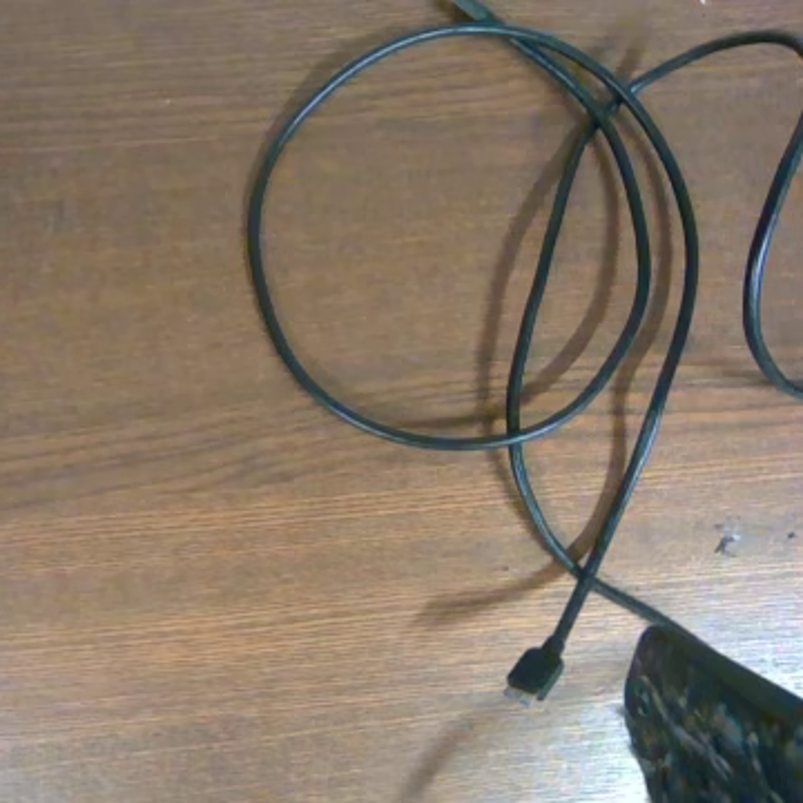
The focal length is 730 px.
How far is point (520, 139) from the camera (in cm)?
35.6
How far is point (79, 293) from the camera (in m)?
0.343
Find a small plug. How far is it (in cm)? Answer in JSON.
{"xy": [534, 672], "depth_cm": 31.7}
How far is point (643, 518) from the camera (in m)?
0.330
